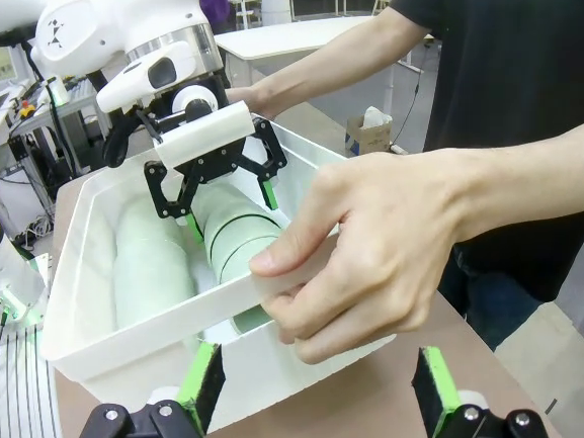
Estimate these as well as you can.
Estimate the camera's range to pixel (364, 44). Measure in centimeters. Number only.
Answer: 52.9
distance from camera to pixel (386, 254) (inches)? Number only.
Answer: 6.6
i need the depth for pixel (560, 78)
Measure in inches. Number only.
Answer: 12.4
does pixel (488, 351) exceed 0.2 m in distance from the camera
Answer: yes
